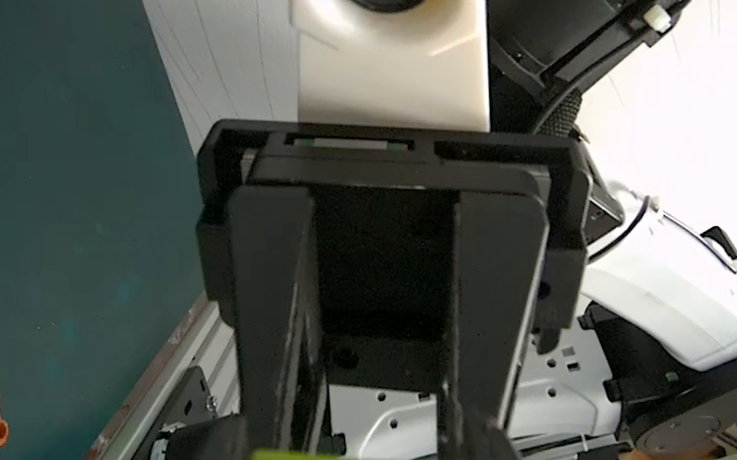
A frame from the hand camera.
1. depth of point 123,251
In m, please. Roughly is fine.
Approximately 0.51 metres.
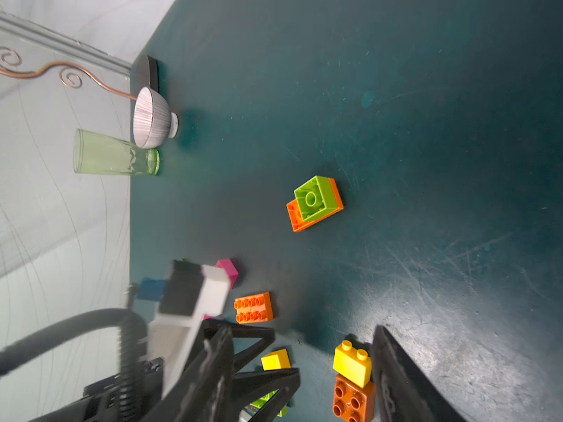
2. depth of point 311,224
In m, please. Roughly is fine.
Approximately 0.26 metres.
